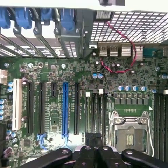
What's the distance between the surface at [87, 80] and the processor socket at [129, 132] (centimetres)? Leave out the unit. 12.1
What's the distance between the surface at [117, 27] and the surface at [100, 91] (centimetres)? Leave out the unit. 10.5
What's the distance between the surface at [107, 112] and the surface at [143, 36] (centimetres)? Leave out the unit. 13.8
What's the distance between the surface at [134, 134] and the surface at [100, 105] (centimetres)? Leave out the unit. 7.9
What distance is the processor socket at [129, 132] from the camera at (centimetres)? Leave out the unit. 24.4
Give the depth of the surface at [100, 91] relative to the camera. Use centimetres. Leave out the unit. 22.9
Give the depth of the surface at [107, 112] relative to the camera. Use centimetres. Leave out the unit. 24.7
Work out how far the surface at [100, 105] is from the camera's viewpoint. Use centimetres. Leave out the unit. 24.6
